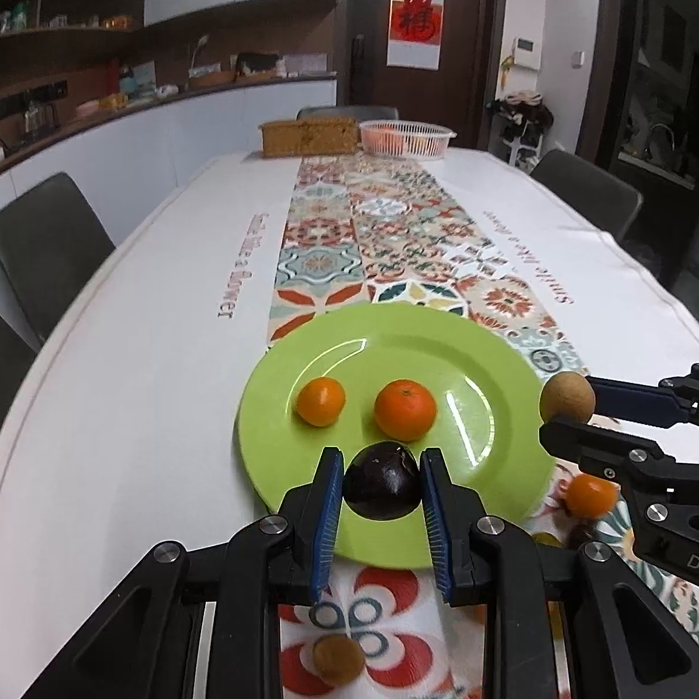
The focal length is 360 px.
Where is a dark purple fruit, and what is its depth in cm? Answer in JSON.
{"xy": [384, 481], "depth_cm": 11.3}
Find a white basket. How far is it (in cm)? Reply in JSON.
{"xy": [406, 138], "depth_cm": 79.1}
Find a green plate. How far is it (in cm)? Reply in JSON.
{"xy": [479, 367], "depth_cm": 27.7}
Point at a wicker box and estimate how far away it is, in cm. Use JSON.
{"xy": [308, 137], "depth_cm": 77.6}
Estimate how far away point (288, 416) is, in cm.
23.3
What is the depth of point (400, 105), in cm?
183.2
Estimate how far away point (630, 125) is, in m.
1.406
